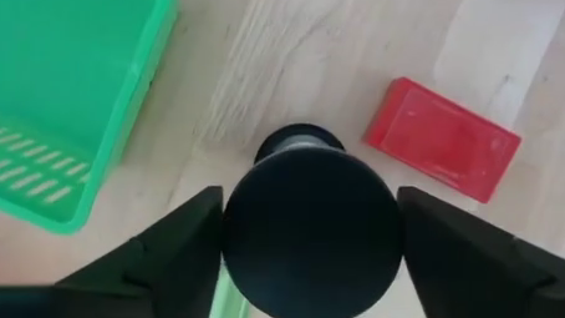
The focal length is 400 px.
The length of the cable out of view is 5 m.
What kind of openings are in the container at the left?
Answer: Slots
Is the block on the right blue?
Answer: No, the block on the right is red.
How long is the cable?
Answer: The cable is 5 m long.
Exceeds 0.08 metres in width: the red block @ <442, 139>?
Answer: no
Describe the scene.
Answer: A dark, round-topped object sits between two black gripper fingers above a pale, streaked surface. A green container with openings in it is at the left, and a red rectangular block is at the right. Part of a light green object shows near the bottom.
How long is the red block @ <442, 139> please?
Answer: 0.062 metres, roughly.
